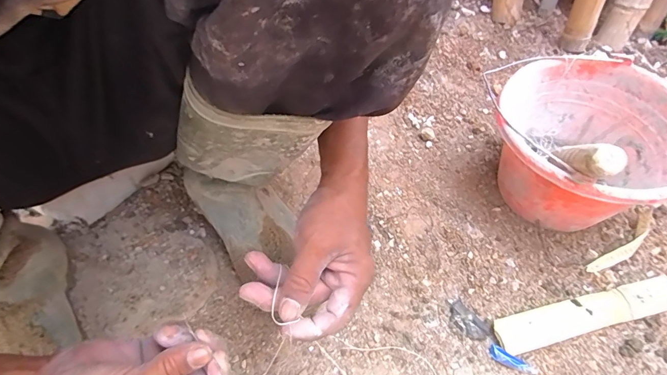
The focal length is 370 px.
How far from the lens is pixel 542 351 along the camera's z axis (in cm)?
42.8

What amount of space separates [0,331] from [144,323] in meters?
0.122

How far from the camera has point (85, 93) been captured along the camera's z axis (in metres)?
0.274

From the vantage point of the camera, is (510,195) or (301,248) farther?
(510,195)

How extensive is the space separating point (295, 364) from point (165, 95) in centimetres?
31.1

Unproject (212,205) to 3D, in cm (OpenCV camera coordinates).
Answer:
(-14.2, 2.2, 43.3)

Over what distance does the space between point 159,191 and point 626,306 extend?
2.047ft

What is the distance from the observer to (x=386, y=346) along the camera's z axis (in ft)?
1.396

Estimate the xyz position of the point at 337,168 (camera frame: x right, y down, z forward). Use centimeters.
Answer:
(0.3, -1.6, 31.4)

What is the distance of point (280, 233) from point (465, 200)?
28.7cm

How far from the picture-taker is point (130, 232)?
18.63 inches

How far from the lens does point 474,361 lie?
16.33 inches

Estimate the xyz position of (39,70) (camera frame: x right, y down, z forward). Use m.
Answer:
(-0.198, -0.079, 0.254)

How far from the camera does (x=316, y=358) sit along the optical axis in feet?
1.360

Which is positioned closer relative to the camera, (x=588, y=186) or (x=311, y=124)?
(x=311, y=124)

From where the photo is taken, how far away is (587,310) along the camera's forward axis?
17.54 inches

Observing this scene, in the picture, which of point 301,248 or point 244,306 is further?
point 244,306

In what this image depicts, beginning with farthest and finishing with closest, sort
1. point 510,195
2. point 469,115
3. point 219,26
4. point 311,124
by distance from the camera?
point 469,115 → point 510,195 → point 311,124 → point 219,26

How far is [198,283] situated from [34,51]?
0.281m

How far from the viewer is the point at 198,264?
45.1 cm

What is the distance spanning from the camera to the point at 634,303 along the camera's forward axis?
454 mm

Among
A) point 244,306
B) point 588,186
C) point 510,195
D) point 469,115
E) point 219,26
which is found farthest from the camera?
point 469,115

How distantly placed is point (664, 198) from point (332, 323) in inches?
14.61
